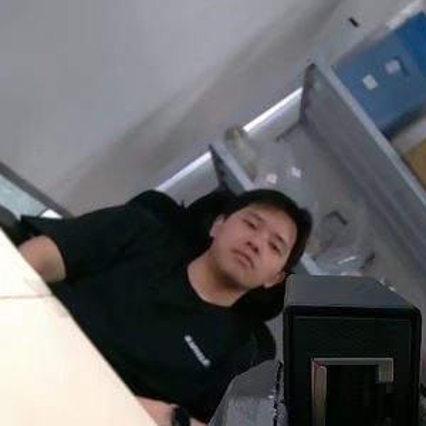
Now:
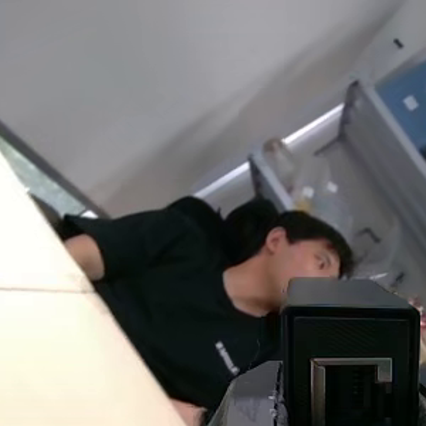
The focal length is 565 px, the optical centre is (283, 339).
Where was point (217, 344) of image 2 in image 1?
[186, 337]
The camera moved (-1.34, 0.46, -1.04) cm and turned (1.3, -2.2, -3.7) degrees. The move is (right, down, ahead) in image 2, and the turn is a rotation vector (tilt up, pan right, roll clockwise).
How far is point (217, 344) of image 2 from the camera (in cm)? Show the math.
Match in image 1: (186, 337)
Lens distortion: small
Corrected for the turn = (186, 337) rotated by (-1.3, 2.2, 3.7) degrees = (208, 344)
Shift in x = 208 - 217 = -9 px, too small to triangulate
Estimated depth: about 107.3 cm
